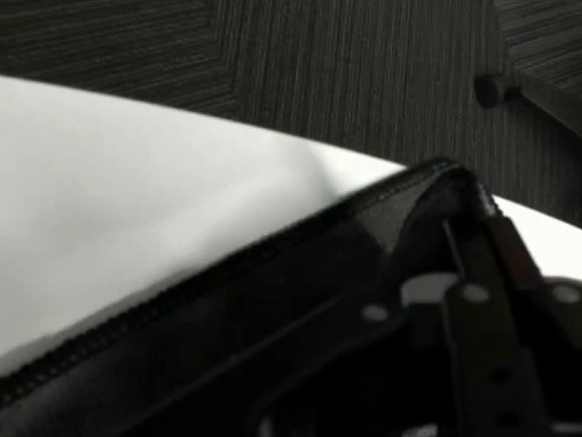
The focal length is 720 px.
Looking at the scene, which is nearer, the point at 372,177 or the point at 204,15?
the point at 372,177

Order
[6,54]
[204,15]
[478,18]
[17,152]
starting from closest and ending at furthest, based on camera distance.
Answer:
[17,152], [6,54], [204,15], [478,18]

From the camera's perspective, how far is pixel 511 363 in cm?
9.9

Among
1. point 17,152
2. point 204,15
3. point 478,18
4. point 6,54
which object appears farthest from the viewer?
point 478,18

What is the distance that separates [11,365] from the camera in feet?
0.52

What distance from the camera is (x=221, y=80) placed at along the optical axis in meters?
0.97

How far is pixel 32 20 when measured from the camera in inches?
33.76

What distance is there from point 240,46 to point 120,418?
0.88 metres

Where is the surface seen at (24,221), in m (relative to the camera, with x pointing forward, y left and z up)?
(0.162, 0.058, -0.001)

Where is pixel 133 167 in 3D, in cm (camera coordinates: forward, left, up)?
(17.6, 3.8, 1.2)

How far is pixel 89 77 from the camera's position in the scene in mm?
886

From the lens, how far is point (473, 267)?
13.9 centimetres

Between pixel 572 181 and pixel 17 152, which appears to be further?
pixel 572 181

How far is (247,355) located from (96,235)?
0.07 m

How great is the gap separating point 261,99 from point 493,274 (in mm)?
886

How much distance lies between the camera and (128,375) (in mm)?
159

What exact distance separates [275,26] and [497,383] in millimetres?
975

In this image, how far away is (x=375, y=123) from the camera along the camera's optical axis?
1.10 m

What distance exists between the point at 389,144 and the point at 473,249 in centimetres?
97.8

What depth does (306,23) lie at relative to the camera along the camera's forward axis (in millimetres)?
1050

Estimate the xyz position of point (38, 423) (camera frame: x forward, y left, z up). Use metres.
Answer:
(0.147, 0.049, -0.040)

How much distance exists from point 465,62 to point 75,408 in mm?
1155

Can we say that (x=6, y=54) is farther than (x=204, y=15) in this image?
No
